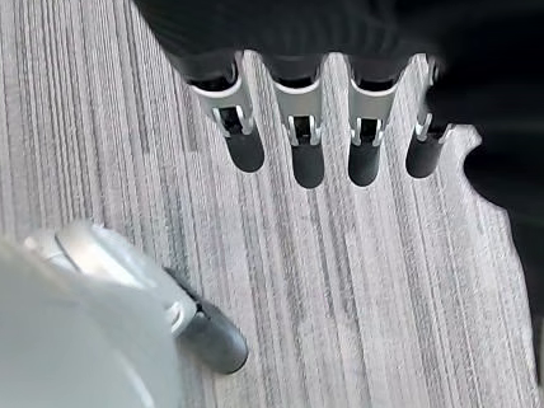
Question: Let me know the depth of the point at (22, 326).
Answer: 15.0 cm.

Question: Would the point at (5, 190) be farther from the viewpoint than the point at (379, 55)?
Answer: Yes.

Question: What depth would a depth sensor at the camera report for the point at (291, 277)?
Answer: 54.4 cm.

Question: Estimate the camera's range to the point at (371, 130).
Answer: 16.3 cm.

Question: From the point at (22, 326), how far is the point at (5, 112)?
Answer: 54.8 cm.

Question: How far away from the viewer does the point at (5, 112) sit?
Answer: 60.5 cm.

